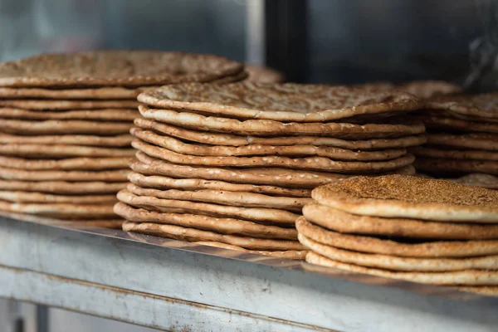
> The flatbread at pixel (276,140) — how long is it?
10.8 inches
